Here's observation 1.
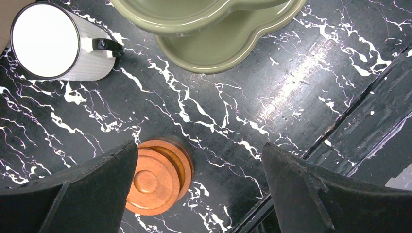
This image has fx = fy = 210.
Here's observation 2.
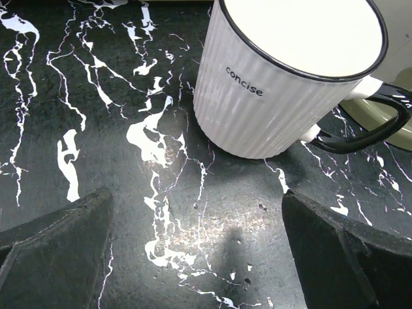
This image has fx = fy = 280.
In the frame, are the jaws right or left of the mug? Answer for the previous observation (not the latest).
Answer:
right
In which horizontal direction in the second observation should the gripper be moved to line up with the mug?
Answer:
right
